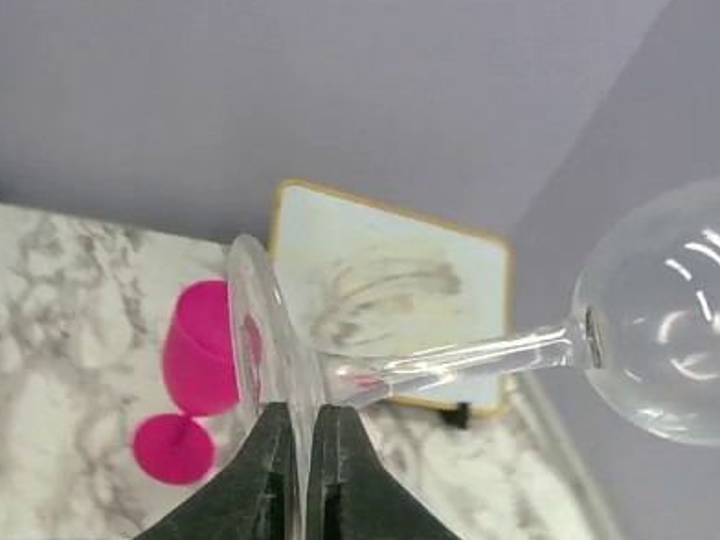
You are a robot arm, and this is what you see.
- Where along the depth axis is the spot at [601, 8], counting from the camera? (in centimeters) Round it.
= 84
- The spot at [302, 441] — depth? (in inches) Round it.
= 5
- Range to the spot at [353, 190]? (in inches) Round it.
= 36
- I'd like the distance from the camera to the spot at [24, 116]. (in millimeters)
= 752
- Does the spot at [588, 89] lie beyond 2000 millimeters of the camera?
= no
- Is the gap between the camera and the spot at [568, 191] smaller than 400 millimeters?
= no
